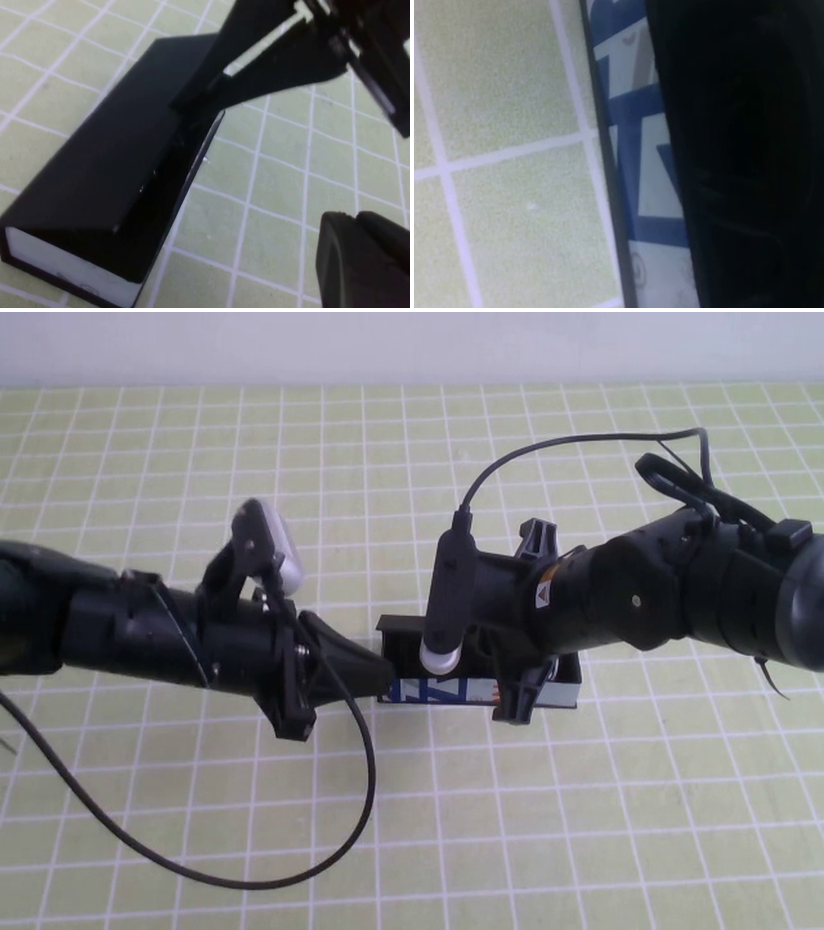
Of the spot at pixel (696, 176) and the spot at pixel (528, 48), the camera is farther from the spot at pixel (528, 48).
The spot at pixel (723, 217) appears at a camera distance of 13.5 cm.
In the real scene, the spot at pixel (482, 198) and the spot at pixel (528, 48) are separated by 4.2 cm, point to point.
Looking through the camera, the spot at pixel (466, 154) is about 15.7 cm away.
The scene depth at the spot at pixel (780, 144) is 14.5 cm.
